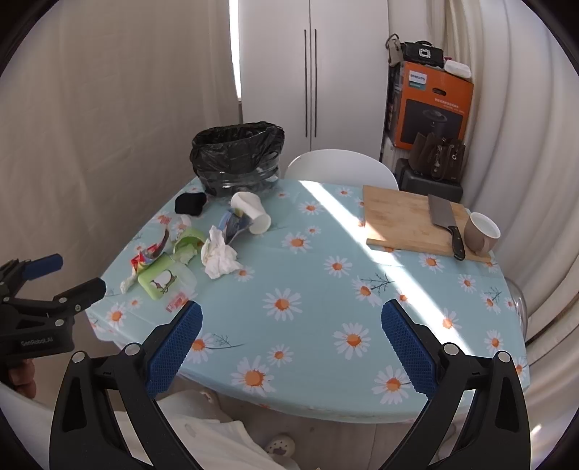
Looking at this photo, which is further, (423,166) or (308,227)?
(423,166)

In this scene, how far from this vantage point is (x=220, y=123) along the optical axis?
3.885 ft

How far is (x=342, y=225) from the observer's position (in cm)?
51.9

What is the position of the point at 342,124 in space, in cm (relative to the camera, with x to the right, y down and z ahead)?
(35.8, -77.4, 132.2)

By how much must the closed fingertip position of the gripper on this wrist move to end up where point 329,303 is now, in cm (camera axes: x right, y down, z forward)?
(6.8, 7.0, 23.5)

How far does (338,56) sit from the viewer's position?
1008 mm

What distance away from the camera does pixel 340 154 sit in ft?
2.361

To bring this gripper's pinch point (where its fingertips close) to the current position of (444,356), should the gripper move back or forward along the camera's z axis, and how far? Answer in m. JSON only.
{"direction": "back", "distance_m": 0.071}

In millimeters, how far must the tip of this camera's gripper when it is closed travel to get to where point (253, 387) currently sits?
219

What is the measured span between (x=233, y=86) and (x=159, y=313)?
1466 mm

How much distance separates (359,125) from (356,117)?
5.7 cm

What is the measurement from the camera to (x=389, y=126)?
122.0cm

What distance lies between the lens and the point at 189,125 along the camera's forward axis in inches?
35.96

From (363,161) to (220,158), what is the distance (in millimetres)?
473

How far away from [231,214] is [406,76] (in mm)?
1120

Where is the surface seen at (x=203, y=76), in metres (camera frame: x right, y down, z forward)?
(-0.454, -0.877, 0.885)

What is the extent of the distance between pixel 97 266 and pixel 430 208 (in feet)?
3.500

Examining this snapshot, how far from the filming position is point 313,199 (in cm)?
60.6

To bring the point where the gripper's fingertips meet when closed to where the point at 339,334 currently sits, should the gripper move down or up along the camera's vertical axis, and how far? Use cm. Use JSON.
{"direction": "down", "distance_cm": 11.0}

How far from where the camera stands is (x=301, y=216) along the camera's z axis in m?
0.549

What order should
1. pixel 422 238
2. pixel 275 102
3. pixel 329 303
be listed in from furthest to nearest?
pixel 275 102 → pixel 422 238 → pixel 329 303

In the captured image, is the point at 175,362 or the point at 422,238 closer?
the point at 175,362

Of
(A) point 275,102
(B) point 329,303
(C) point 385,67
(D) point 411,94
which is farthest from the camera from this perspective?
(A) point 275,102

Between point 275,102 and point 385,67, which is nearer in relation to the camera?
point 385,67

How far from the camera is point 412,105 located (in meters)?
0.894

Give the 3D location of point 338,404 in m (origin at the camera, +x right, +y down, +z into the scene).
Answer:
(0.067, 0.222, 0.237)

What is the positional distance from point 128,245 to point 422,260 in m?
0.727
